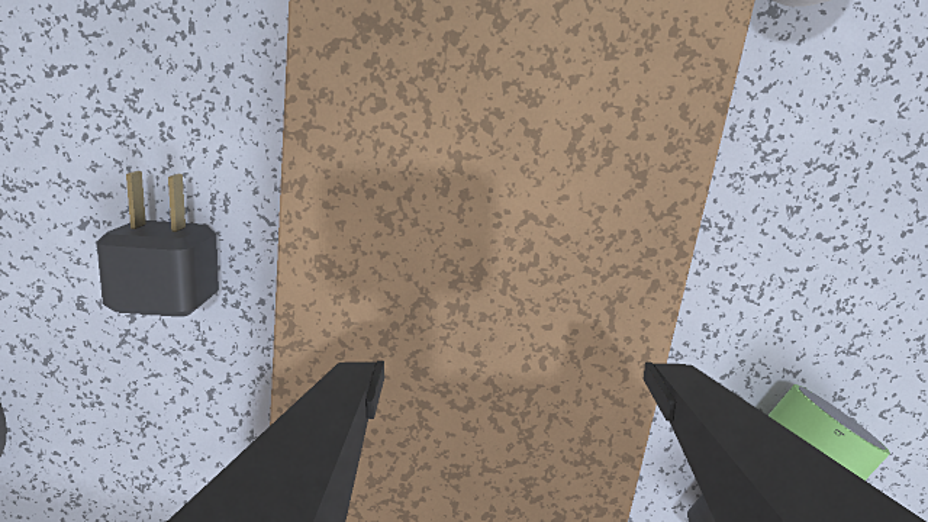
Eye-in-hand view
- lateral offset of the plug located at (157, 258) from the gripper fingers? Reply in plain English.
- It's 101mm left.
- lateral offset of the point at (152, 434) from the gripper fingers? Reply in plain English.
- It's 126mm left.
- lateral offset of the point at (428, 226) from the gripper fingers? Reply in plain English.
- It's 21mm left.
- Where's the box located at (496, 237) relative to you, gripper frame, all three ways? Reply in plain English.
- Looks like 0mm left, 9mm up and 65mm forward.
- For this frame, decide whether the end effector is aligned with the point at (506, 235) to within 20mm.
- yes
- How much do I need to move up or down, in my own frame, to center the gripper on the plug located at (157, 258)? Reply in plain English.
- Jog 3mm up.
